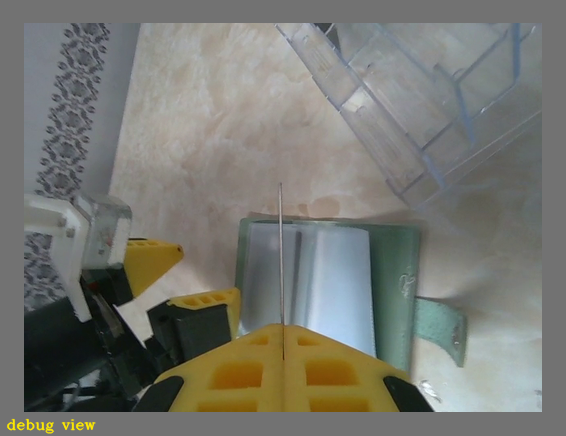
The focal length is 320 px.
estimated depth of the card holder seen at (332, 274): 224 millimetres
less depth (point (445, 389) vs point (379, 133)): Point (445, 389)
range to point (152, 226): 446 millimetres
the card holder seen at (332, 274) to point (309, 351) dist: 153 millimetres
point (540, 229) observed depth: 146 millimetres
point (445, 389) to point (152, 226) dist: 397 millimetres
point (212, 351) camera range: 75 millimetres
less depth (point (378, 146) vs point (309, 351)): Point (309, 351)
